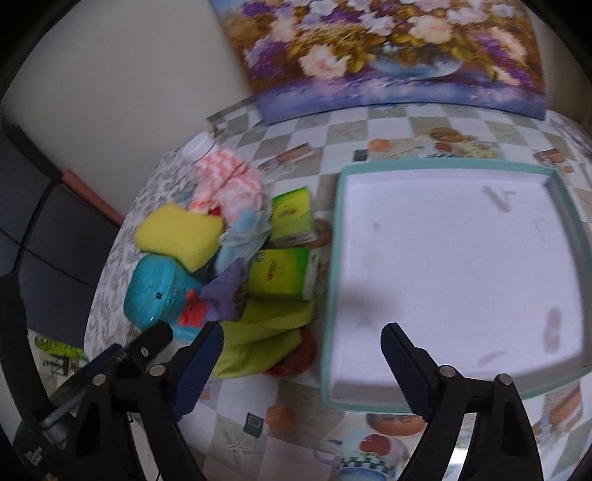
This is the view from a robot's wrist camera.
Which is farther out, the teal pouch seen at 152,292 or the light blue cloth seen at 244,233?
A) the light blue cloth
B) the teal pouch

A

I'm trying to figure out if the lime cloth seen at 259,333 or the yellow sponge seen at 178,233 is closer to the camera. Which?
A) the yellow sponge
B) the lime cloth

B

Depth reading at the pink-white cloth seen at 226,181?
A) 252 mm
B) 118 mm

A

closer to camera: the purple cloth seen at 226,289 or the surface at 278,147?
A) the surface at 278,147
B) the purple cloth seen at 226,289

B

